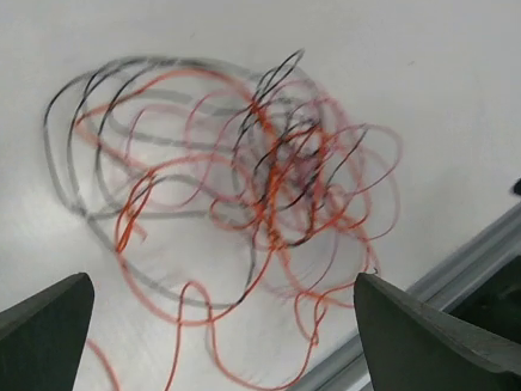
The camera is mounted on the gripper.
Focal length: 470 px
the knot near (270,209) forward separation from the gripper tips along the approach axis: 0.152 meters
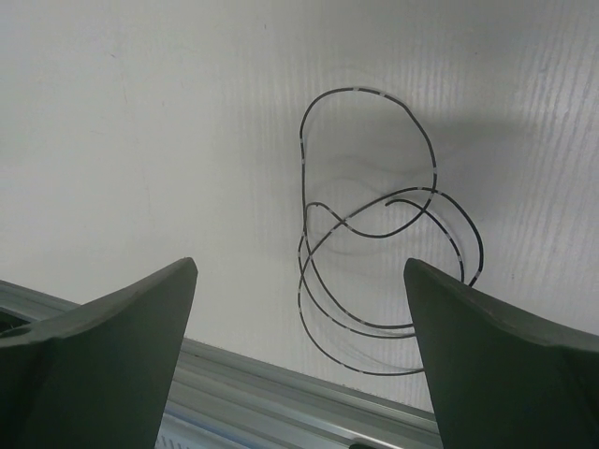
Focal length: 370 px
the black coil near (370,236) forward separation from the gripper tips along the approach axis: 0.051 meters
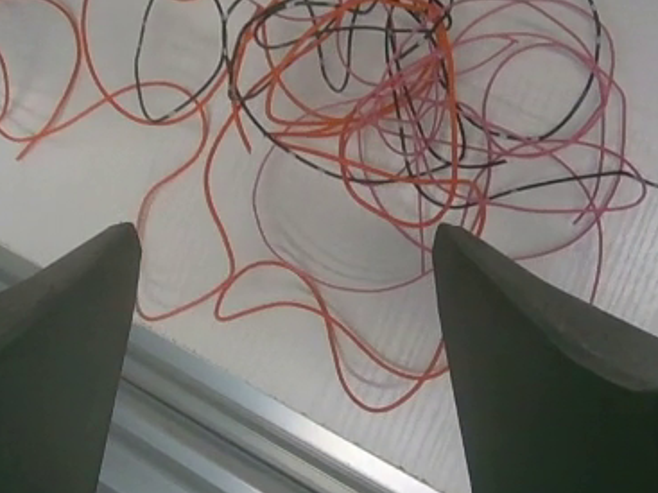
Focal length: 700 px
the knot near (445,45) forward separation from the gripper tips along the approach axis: 0.147 meters
